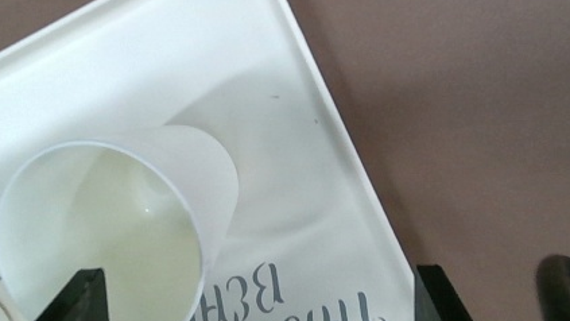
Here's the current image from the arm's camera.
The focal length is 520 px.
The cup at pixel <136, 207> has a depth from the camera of 25.0 centimetres.
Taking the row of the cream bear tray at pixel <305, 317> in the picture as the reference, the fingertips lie above it.
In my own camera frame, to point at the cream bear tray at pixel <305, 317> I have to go down.
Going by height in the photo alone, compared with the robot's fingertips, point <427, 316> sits lower.
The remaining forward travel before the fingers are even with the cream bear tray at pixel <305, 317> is 8.2 centimetres.
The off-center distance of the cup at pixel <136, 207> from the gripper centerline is 6.4 centimetres to the left.
